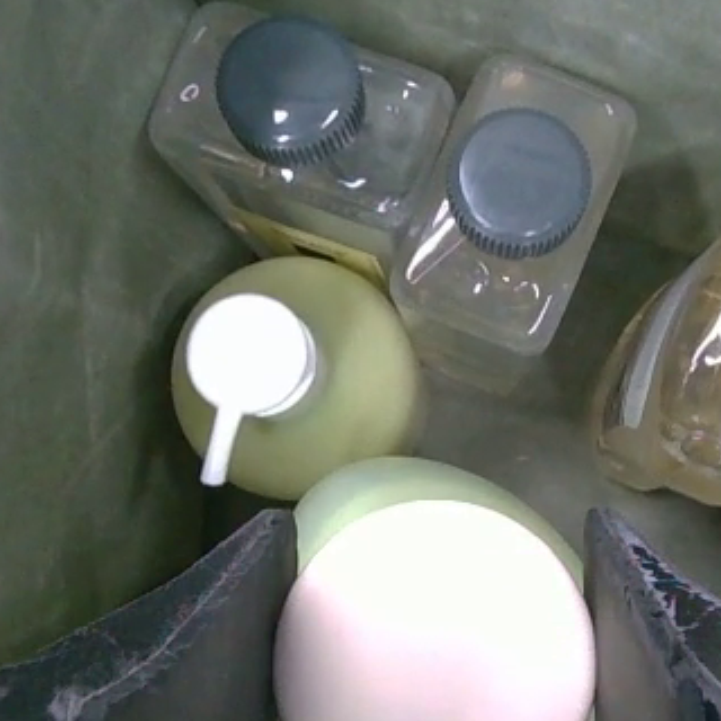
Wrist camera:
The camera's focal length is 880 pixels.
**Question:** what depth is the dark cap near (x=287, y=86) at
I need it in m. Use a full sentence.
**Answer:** The dark cap near (x=287, y=86) lies at roughly 0.216 meters from the camera.

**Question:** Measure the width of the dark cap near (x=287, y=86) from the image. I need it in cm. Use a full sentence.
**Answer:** Measured across, the dark cap near (x=287, y=86) comes to 3.6 centimeters.

